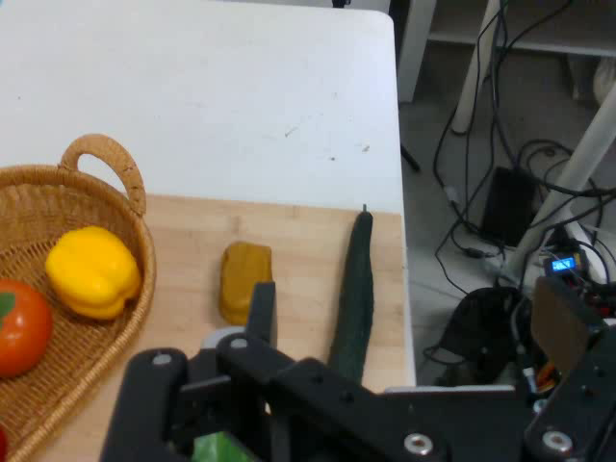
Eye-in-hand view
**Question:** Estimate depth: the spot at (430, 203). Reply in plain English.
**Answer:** The camera is 1540 mm from the spot at (430, 203).

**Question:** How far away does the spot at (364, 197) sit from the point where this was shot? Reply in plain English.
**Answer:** Roughly 693 mm from the viewpoint.

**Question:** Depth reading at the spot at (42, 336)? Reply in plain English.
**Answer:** Approximately 527 mm.

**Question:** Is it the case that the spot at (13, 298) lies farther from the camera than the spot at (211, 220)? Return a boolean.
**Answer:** false

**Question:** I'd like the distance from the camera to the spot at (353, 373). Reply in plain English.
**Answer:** 525 mm from the camera.

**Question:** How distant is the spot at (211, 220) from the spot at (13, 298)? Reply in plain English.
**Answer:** Somewhere around 221 mm.

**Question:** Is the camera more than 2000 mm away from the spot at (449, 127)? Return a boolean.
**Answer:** false

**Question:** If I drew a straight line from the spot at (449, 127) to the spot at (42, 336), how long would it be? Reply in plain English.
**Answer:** Around 1425 mm.

